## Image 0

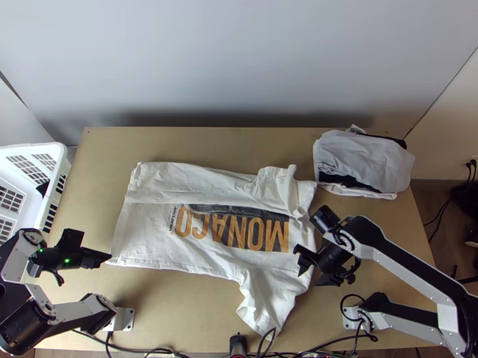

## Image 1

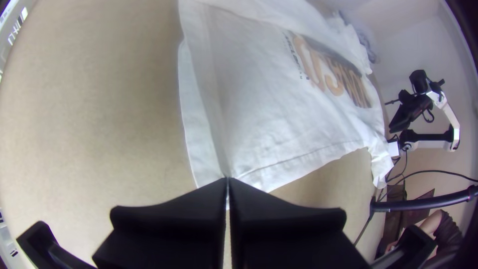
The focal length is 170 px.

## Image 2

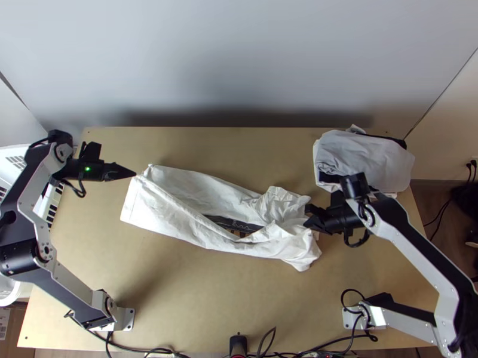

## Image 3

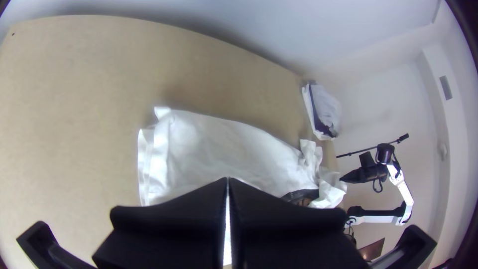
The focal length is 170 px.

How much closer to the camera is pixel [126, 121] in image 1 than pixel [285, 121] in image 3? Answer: 14.0 in.
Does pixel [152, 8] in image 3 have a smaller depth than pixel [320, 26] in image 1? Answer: Nope.
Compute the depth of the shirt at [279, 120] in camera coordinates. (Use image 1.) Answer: 6.9 in.
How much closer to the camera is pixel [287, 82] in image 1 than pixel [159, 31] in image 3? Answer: 2.1 in.
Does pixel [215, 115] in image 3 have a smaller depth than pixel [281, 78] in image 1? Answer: Nope.
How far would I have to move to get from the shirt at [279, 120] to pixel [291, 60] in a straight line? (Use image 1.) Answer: 4.0 in.
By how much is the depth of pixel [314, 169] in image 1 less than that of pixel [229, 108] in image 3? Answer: 5.1 in.
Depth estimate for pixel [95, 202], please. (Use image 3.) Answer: 5.4 in.
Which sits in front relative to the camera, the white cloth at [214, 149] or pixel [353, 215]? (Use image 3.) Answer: The white cloth at [214, 149].
